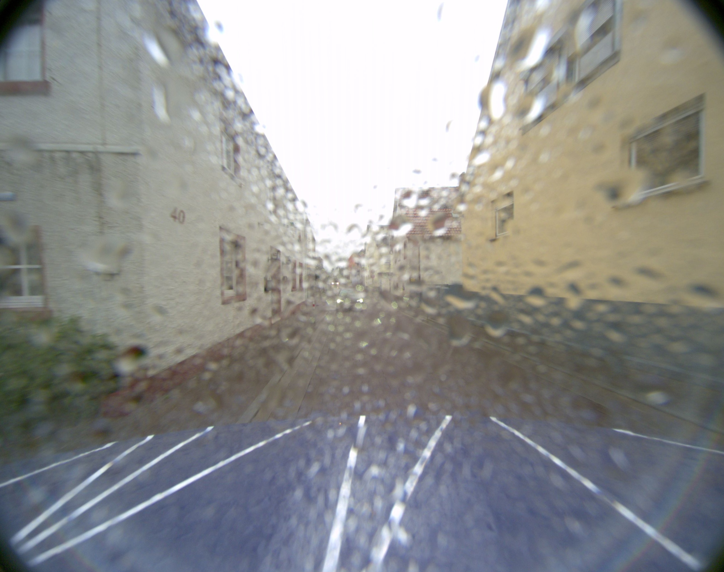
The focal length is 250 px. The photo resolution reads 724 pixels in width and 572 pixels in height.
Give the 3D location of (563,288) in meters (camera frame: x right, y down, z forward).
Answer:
(4.28, 0.00, 5.44)

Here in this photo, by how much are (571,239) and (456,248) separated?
13.7 meters

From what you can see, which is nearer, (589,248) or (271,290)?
(589,248)

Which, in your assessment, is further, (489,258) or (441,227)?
(441,227)

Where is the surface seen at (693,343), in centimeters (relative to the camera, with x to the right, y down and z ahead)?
(452, 75, 348)

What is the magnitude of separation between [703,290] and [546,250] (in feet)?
8.49

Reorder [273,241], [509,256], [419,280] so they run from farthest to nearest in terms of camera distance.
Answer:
[419,280] → [273,241] → [509,256]

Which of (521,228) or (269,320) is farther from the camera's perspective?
(269,320)

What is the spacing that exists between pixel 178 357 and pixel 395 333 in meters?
6.44

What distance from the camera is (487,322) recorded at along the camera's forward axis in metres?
8.27

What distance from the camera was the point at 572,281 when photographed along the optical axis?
5.23 metres

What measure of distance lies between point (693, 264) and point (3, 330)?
8.40 meters

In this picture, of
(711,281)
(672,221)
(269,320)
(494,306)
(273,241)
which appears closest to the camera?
(711,281)

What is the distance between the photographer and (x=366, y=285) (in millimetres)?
53977

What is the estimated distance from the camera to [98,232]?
120 inches

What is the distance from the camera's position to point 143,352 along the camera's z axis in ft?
10.6

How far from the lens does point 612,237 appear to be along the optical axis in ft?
14.5

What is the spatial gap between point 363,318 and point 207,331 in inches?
337

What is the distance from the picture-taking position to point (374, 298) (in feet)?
96.9

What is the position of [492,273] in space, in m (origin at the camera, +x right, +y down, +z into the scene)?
(3.98, -0.48, 7.85)

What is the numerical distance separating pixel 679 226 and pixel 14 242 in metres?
8.56

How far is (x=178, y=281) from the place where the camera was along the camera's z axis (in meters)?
3.96

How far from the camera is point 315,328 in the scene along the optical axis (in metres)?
10.1
